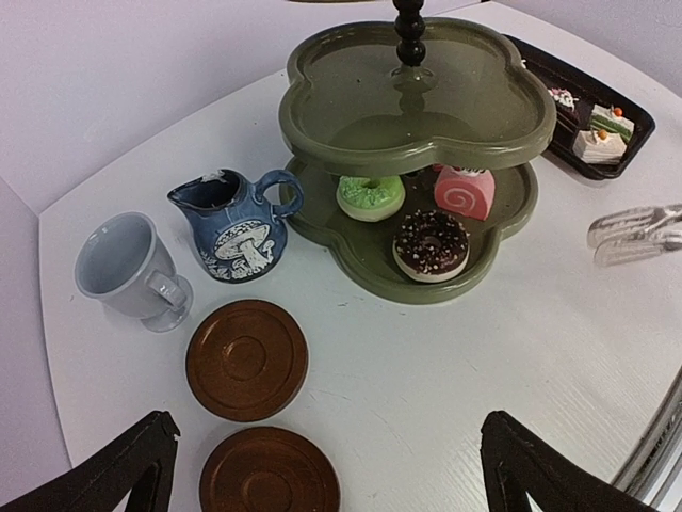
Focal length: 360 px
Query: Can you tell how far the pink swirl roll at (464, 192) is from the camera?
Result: I'd estimate 32.7 cm.
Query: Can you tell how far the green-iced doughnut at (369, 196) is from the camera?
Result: I'd estimate 33.8 cm.
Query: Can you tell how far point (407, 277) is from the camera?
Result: I'd estimate 31.3 cm.
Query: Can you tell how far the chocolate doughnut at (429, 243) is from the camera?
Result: I'd estimate 30.1 cm.
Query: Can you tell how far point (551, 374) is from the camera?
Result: I'd estimate 25.2 cm.
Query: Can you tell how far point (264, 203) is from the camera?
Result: I'd estimate 32.6 cm.
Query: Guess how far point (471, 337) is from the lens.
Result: About 28.4 cm.
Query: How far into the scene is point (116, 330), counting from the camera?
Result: Depth: 33.3 cm.
